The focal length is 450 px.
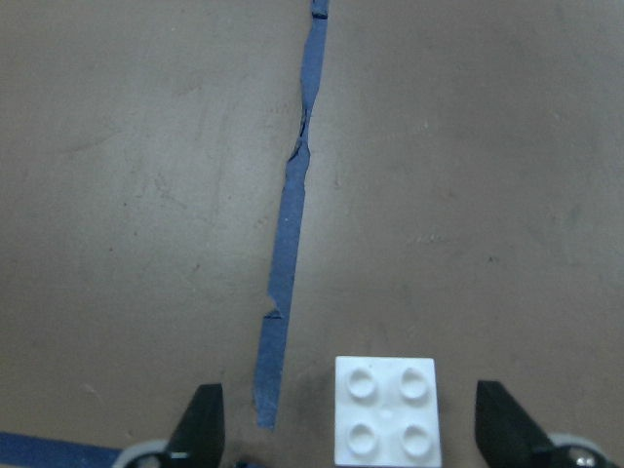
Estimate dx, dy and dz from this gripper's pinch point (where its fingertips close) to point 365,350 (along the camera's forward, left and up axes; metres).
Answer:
(0.009, -0.007, 0.014)

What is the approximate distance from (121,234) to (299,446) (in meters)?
0.113

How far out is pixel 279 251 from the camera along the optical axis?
0.187m

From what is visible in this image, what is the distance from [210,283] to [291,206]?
4.7cm

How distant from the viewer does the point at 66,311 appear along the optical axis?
0.183 meters

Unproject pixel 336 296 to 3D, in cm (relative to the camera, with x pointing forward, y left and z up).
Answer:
(17.8, -0.9, -2.5)

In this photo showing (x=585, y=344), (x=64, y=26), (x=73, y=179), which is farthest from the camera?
(x=64, y=26)

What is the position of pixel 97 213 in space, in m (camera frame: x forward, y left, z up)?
(0.199, 0.095, 0.009)

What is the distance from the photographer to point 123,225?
0.196 metres

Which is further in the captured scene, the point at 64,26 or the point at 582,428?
the point at 64,26

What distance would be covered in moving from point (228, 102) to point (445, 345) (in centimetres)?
14.7

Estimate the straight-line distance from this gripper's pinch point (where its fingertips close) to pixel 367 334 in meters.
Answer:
0.024

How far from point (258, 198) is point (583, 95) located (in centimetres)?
15.6

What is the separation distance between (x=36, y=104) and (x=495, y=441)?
0.248 meters

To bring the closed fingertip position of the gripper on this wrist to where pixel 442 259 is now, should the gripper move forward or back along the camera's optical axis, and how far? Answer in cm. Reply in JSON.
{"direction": "forward", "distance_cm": 2.1}

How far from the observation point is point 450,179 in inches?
7.67

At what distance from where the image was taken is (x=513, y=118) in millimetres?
205

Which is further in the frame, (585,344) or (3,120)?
(3,120)

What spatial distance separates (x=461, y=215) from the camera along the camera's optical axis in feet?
0.617

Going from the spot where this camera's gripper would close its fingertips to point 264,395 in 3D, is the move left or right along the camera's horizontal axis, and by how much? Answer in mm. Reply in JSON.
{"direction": "left", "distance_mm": 30}

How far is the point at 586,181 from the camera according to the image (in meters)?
0.190

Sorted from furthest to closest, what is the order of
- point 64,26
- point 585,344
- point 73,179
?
point 64,26
point 73,179
point 585,344

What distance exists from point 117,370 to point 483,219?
15.6 cm

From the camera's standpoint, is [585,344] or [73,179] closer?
[585,344]

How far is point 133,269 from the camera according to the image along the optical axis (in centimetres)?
18.8

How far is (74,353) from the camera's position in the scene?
17.6cm

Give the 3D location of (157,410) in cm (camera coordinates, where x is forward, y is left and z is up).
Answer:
(16.6, 5.7, -6.5)
